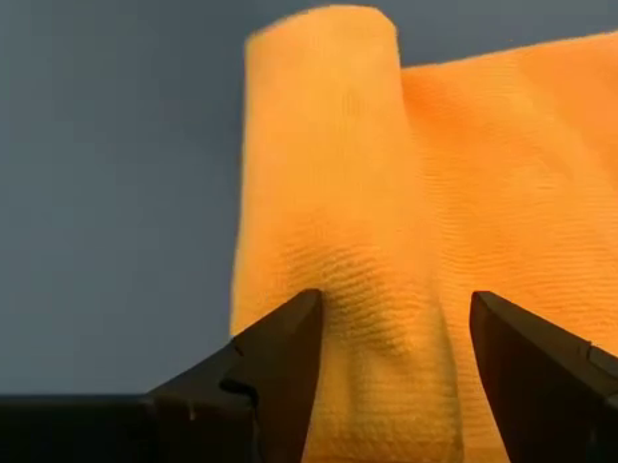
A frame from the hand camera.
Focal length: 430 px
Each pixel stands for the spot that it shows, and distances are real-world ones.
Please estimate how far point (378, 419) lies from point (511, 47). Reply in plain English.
Looks like 6.8 inches.
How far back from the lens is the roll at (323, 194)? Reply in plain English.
Around 5.0 inches.
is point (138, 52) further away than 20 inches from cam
no
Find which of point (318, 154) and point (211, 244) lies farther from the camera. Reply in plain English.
Point (211, 244) is the farther one.
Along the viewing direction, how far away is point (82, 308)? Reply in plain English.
7.4 inches from the camera.
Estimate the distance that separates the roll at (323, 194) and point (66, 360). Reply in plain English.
~5.0 inches
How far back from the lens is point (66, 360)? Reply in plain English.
That's 7.0 inches.
